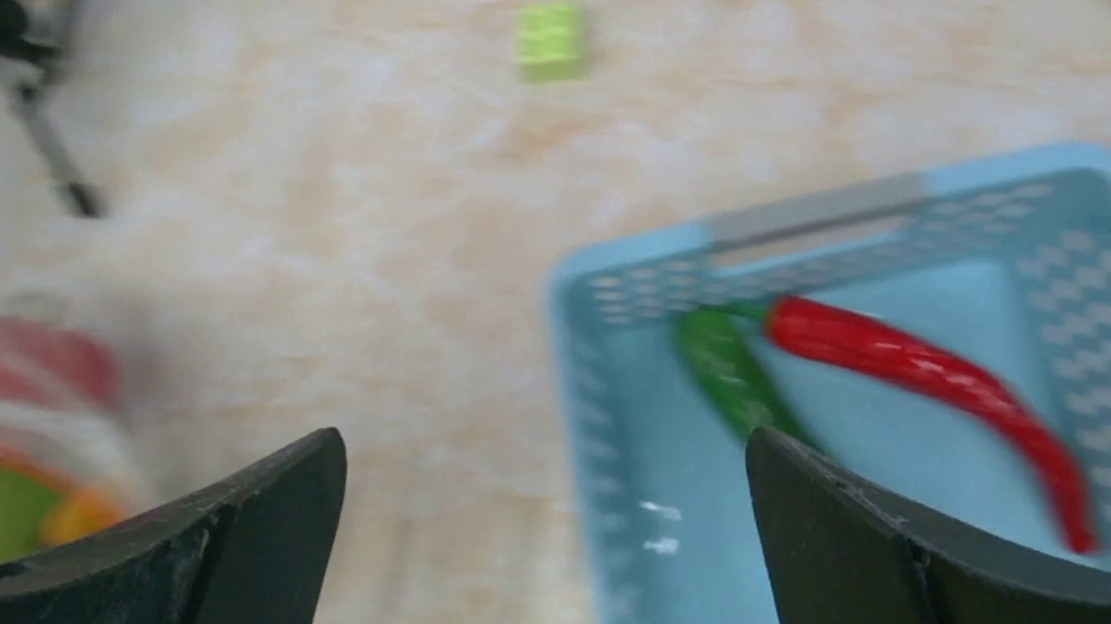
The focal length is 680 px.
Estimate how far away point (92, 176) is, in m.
0.42
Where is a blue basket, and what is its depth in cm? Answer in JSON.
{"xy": [996, 251], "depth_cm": 29.9}
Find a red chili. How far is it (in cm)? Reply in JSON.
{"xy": [822, 332], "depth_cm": 29.0}
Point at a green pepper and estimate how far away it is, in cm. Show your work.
Pixel: (725, 368)
Edge pixels: (714, 406), (765, 372)
Span in the image = √((765 - 714)² + (406 - 372)²) = 61 px
True span ≈ 2.7 cm
Distance from the camera = focal length · true span / span in the image = 680 · 2.7 / 61 = 30.1 cm
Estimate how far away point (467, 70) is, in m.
0.39
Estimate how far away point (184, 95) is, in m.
0.42
